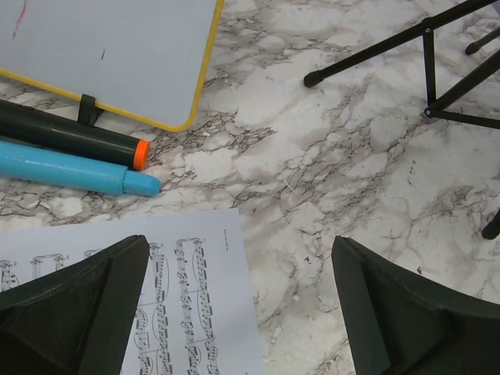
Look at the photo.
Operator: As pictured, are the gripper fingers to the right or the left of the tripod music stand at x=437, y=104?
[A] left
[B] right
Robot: A
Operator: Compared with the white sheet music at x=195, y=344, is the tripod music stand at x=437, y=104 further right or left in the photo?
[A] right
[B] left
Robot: A
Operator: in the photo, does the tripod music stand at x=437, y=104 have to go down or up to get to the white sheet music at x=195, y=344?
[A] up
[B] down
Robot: B
